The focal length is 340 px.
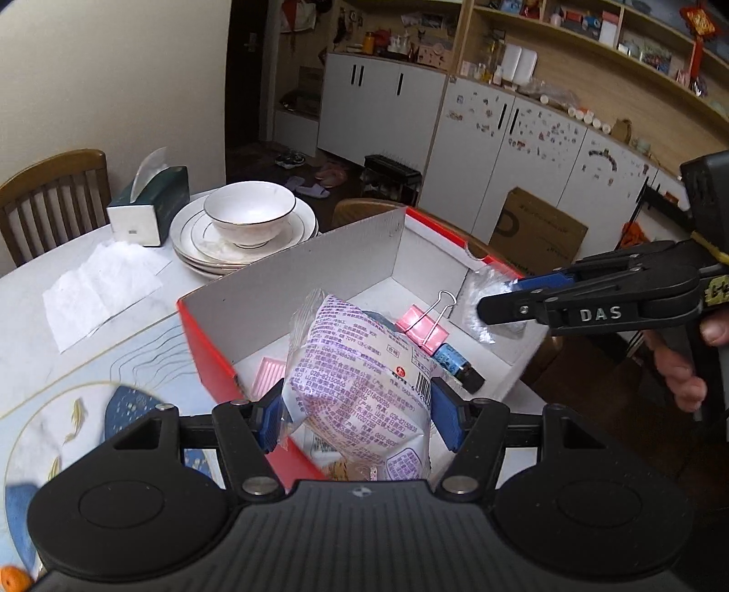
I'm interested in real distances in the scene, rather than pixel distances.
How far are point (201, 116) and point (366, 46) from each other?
1620 millimetres

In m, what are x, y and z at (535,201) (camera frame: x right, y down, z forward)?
(0.873, -0.511, 1.502)

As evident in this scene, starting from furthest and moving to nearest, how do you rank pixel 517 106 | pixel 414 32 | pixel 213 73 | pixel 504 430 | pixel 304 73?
pixel 304 73
pixel 414 32
pixel 517 106
pixel 213 73
pixel 504 430

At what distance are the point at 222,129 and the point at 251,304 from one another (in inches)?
46.44

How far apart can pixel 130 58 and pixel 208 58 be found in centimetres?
30.2

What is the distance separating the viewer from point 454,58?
1.53 meters

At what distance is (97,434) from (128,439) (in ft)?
0.88

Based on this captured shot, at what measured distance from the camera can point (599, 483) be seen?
0.05 meters

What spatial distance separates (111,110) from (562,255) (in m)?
2.02

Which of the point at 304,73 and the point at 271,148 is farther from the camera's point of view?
the point at 271,148

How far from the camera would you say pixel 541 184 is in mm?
1531

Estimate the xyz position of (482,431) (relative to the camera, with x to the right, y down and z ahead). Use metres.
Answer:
(0.032, 0.033, 0.081)

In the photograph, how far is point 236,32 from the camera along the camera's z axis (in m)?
2.03

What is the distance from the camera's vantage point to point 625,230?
4.059ft

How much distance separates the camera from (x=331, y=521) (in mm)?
50

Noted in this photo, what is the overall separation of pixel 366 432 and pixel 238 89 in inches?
125.70

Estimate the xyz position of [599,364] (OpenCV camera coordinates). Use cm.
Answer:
(128.4, 32.9, 149.4)

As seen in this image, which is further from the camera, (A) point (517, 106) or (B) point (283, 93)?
(B) point (283, 93)

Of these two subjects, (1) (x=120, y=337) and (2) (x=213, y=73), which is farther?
(2) (x=213, y=73)

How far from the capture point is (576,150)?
1326 mm

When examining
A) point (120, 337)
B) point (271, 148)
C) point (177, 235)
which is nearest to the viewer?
point (120, 337)

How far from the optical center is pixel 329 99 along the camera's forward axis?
2218mm

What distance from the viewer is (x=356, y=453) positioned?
123 mm
